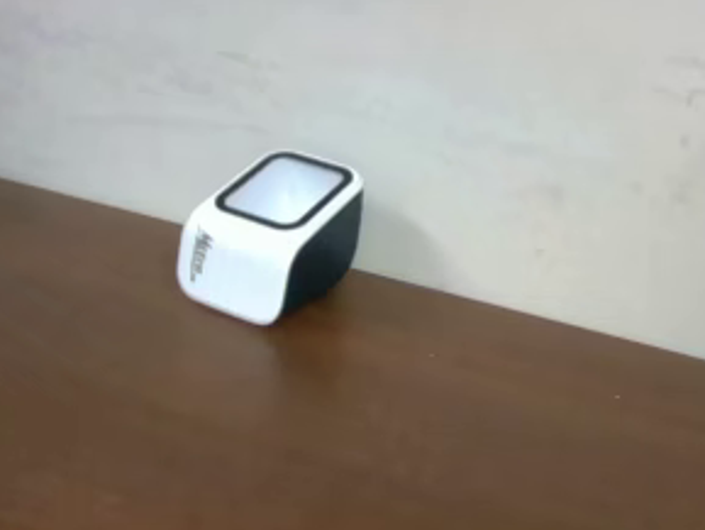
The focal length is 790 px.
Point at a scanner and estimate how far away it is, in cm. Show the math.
Location: (274, 235)
Edge pixels: (191, 215), (351, 259)
Size in the image = √((351 - 191)² + (259 - 215)²) = 166 px
Real size ≈ 12.1 cm
Depth = focal length · real size / size in the image = 790 · 12.1 / 166 = 57.6 cm
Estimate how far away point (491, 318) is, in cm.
62.3
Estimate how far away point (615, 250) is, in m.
0.605
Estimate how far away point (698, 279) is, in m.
0.598
